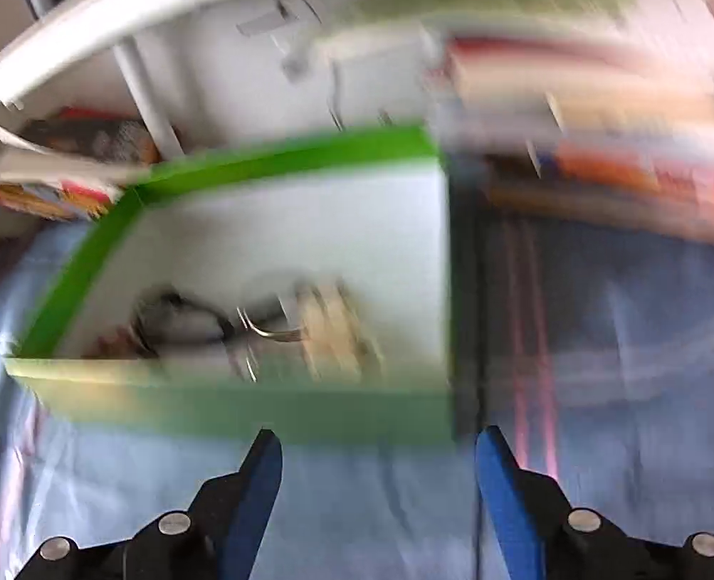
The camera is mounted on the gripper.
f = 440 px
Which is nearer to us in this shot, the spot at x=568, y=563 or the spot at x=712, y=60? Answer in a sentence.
Checking the spot at x=568, y=563 against the spot at x=712, y=60, the one with less depth is the spot at x=568, y=563.

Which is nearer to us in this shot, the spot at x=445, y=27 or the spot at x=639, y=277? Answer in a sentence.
Checking the spot at x=445, y=27 against the spot at x=639, y=277, the one with less depth is the spot at x=445, y=27.

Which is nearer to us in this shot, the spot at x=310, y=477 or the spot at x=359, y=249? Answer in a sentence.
Checking the spot at x=310, y=477 against the spot at x=359, y=249, the one with less depth is the spot at x=310, y=477.

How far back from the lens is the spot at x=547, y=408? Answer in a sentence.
From the viewpoint of this photo, the spot at x=547, y=408 is 202 mm away.

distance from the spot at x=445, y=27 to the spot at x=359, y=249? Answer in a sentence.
The distance from the spot at x=445, y=27 to the spot at x=359, y=249 is 169 mm.

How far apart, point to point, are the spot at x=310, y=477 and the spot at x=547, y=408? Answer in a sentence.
From the spot at x=310, y=477 to the spot at x=547, y=408 it is 126 mm.

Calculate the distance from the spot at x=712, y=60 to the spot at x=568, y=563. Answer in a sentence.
The estimated distance from the spot at x=568, y=563 to the spot at x=712, y=60 is 216 mm.

